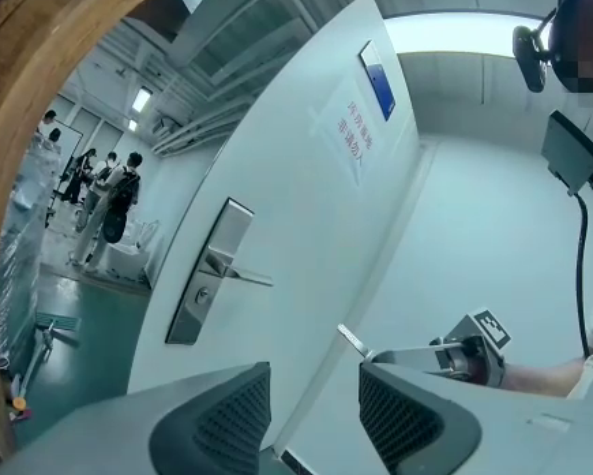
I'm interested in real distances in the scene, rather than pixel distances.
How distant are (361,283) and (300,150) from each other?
2.236 feet

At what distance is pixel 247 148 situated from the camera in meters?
0.395

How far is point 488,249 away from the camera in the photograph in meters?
0.703

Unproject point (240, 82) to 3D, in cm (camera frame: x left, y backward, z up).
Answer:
(57.8, -185.3, 156.6)

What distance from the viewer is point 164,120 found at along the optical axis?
3303 mm

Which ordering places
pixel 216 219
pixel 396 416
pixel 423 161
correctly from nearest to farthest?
pixel 396 416 → pixel 216 219 → pixel 423 161

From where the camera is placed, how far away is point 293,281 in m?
0.595

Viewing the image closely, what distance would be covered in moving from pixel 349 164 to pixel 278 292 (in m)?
0.447

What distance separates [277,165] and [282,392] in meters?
0.858

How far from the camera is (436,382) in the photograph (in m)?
0.054

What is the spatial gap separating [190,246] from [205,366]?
0.316 metres

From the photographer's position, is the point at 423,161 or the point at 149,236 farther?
the point at 149,236

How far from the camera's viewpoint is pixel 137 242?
301.5cm

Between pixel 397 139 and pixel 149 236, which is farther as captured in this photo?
pixel 149 236

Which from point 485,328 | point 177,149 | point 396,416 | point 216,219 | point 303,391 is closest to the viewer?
point 396,416

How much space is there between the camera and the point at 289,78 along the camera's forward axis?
16.03 inches

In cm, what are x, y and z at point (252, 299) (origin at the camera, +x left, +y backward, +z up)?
(11.3, -50.4, -15.6)

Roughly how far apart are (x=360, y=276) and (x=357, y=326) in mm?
251

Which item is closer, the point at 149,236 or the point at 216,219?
the point at 216,219

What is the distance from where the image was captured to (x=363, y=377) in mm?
80

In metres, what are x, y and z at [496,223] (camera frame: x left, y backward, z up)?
(-0.926, -0.717, 0.100)

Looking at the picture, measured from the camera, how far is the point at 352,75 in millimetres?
525
